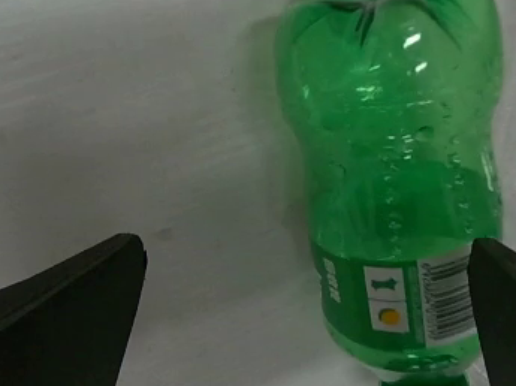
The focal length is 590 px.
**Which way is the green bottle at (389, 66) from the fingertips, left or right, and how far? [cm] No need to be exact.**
2 cm right to line up with the green bottle at (389, 66).

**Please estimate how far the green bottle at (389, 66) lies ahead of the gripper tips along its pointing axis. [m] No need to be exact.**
Roughly 0.03 m.

